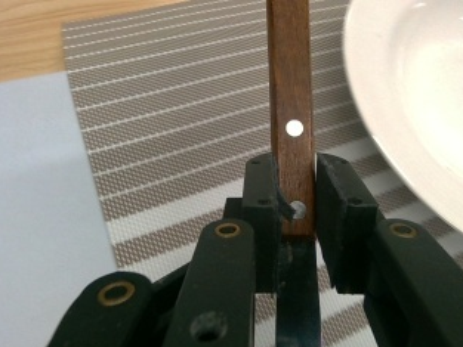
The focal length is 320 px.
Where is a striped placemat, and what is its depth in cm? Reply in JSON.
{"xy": [166, 62], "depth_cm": 19.0}
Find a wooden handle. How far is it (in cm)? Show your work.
Location: (292, 180)
Edge pixels: (272, 119), (312, 118)
Apparent span = sqrt((312 - 272)^2 + (119 - 118)^2) = 40 px
Actual span: about 1.2 cm
Depth = focal length * actual span / apparent span = 320 * 1.2 / 40 = 9.6 cm
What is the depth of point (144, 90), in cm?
18.1
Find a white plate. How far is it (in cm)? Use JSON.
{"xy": [462, 65], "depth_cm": 21.4}
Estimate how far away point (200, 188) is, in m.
0.166
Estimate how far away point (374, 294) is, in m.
0.074
